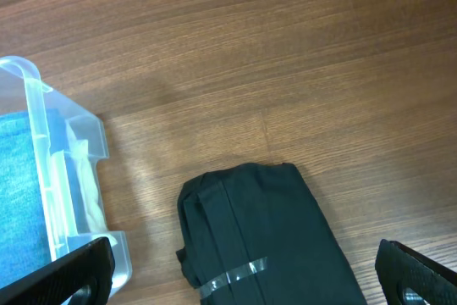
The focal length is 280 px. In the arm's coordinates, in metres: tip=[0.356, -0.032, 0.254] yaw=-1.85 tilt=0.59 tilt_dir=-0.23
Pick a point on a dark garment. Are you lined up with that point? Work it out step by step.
Dark garment: at (250, 215)
Going straight down, the gripper lands at: (258, 212)
Offset right in the image ≈ -0.008 m
Offset up in the image ≈ -0.003 m
Image right, in the arm's axes = (cos(yaw), sin(yaw)) = (cos(-1.85), sin(-1.85)) = (-0.276, -0.961)
Image up, in the arm's axes = (-sin(yaw), cos(yaw)) = (0.961, -0.276)
Move = offset right · image right + offset up · image up = -0.008 · (-0.276, -0.961) + (-0.003) · (0.961, -0.276) = (-0.001, 0.009) m
Goal = tip + move = (0.356, -0.032) + (-0.001, 0.009) = (0.355, -0.023) m
Distance to move = √((-0.001)² + 0.009²) = 0.009 m
Lined up (within 0.02 m)? 0.009 < 0.02, so yes
